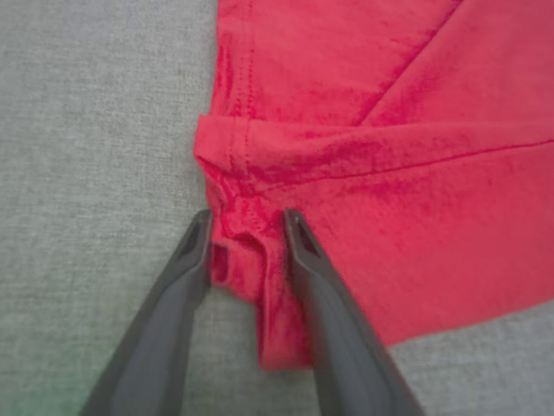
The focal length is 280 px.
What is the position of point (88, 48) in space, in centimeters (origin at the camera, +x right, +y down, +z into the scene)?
(-8.2, -7.0, 11.4)

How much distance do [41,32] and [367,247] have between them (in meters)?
0.166

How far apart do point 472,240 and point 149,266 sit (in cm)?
11.9

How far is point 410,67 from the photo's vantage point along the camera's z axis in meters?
0.141

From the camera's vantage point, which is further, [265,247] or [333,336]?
[265,247]

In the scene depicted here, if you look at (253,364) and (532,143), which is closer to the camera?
(253,364)

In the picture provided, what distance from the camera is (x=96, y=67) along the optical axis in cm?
11.0

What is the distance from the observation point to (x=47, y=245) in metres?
0.082

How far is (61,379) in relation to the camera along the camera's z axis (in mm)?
72

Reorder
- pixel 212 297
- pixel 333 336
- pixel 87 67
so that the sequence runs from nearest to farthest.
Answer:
pixel 333 336 → pixel 212 297 → pixel 87 67

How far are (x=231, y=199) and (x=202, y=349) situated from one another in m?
0.048

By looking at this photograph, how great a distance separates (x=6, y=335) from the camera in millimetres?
72

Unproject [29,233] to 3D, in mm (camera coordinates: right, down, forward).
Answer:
(-77, 8, 82)

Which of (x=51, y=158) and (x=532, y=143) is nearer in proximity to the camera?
(x=51, y=158)

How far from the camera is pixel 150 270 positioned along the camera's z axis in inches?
3.37

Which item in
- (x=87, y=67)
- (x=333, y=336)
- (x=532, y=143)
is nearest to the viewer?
(x=333, y=336)

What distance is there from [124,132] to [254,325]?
83mm

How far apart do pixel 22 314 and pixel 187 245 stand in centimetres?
5.0

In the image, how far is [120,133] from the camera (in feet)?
0.331

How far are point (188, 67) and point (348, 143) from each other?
0.250 ft

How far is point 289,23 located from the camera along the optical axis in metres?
0.140

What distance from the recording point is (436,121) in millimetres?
134

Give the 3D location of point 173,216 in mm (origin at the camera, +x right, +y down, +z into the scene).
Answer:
(-34, 3, 93)
